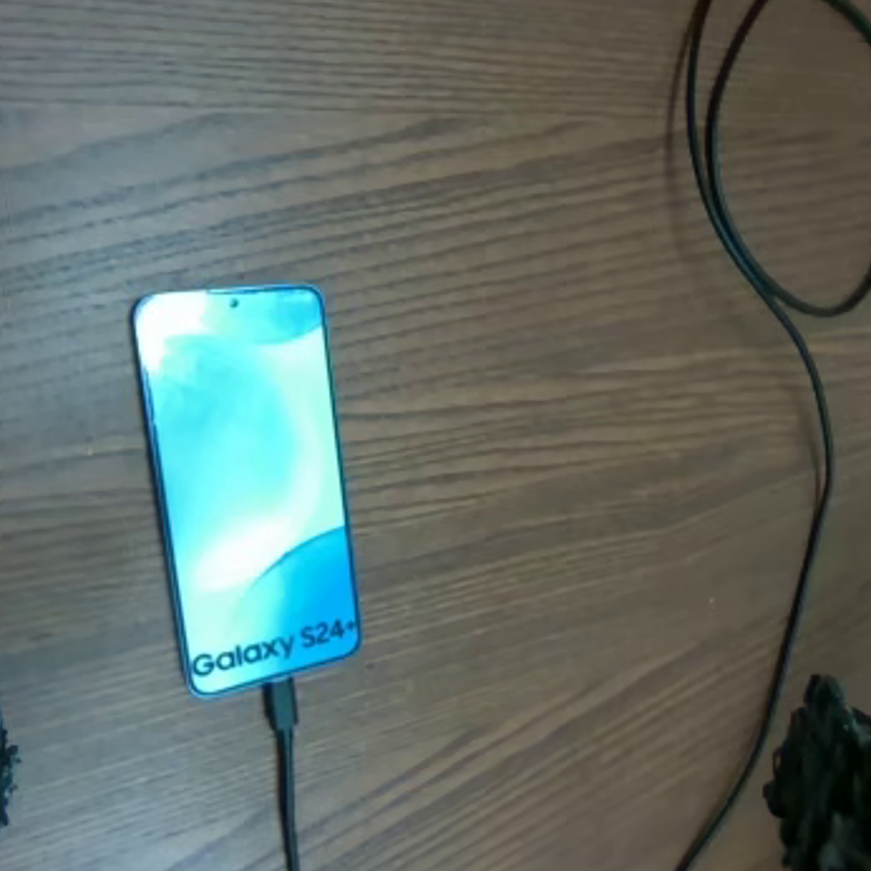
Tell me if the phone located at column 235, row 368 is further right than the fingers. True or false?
false
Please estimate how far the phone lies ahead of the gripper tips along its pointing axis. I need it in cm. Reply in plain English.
The gripper's remaining advance to be level with the phone is 22.8 centimeters.
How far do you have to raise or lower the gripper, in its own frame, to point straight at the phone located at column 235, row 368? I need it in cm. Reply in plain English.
In the gripper frame, the vertical correction needed to align with the phone located at column 235, row 368 is 4.0 centimeters down.
